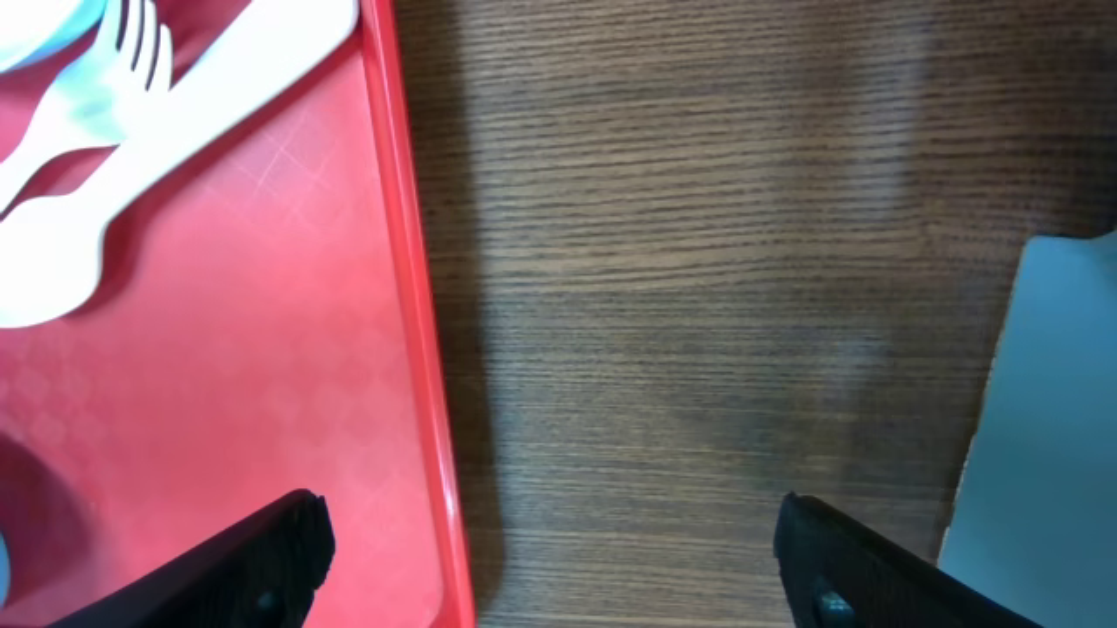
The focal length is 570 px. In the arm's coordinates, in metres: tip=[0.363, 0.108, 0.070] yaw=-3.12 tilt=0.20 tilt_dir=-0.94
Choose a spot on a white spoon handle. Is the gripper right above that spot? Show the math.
White spoon handle: pixel (285, 34)
Going straight down, the gripper lands at: (583, 358)
Gap right in the image ≈ -0.078 m
Gap up in the image ≈ 0.090 m
Image right, in the arm's axes = (cos(yaw), sin(yaw)) = (cos(-3.12), sin(-3.12)) = (-1.000, -0.022)
Image up, in the arm's axes = (-sin(yaw), cos(yaw)) = (0.022, -1.000)
Move = gap right × image right + gap up × image up = -0.078 × (-1.000, -0.022) + 0.090 × (0.022, -1.000) = (0.080, -0.088) m
Target = tip + move = (0.363, 0.108) + (0.080, -0.088) = (0.443, 0.020) m
Length of the move = √(0.080² + (-0.088)²) = 0.119 m
Lined up (within 0.02 m)? 0.119 ≥ 0.02, so no
